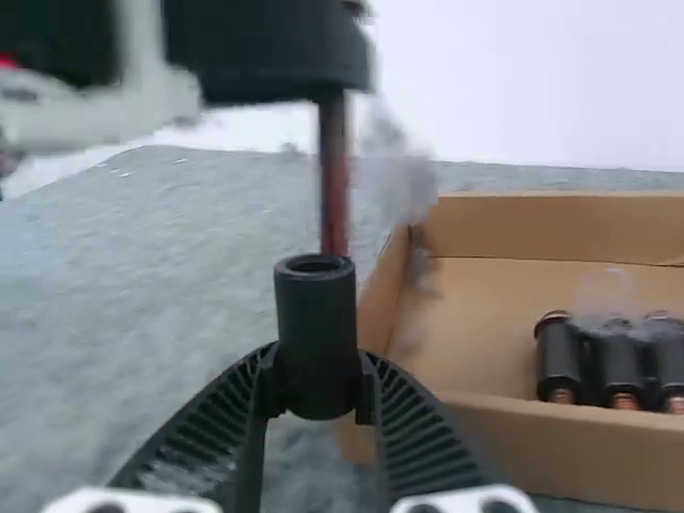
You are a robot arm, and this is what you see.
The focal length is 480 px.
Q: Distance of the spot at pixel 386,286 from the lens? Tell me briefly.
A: 23.9 centimetres from the camera.
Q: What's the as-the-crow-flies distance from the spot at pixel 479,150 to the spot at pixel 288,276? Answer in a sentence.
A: My estimate is 36.0 centimetres.
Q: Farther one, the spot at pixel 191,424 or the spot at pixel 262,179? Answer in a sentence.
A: The spot at pixel 262,179 is further away.
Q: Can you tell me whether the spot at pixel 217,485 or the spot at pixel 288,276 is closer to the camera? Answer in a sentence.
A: It looks like the spot at pixel 217,485 is nearer.
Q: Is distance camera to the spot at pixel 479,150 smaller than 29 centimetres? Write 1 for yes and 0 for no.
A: 0
